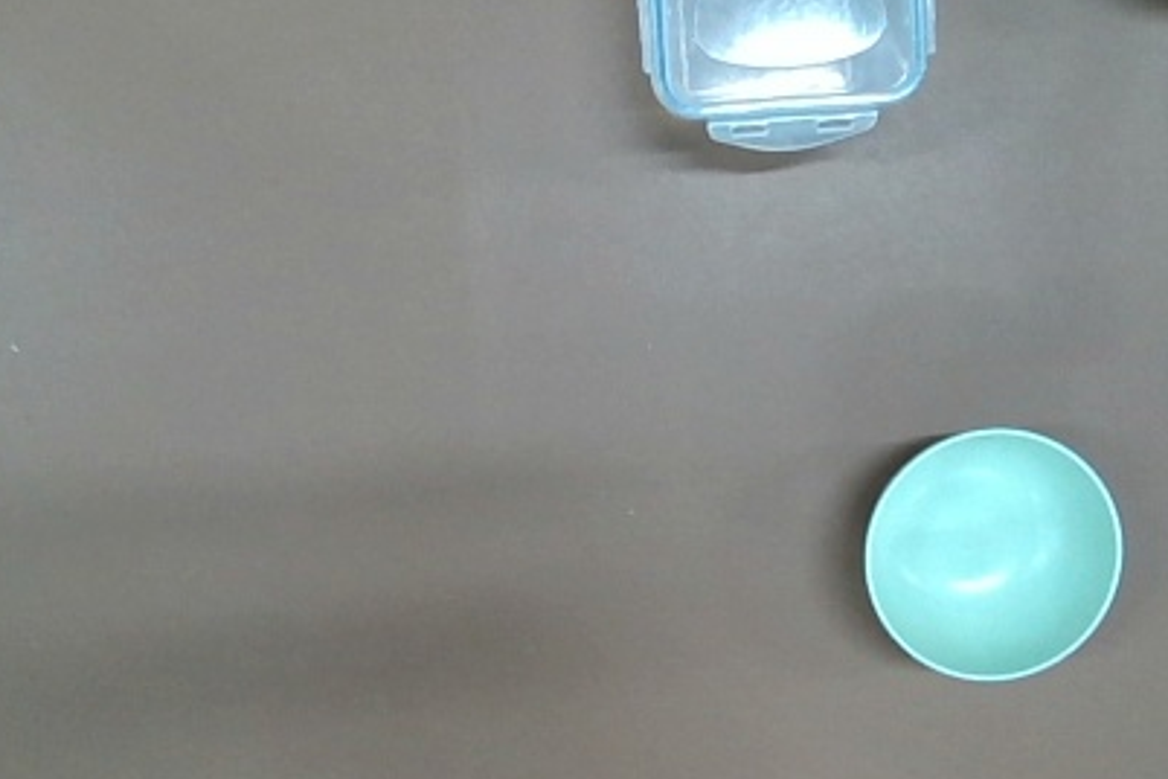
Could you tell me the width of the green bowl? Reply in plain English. About 13.4cm, judging by the image.
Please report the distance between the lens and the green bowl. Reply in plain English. 63.0cm, roughly.
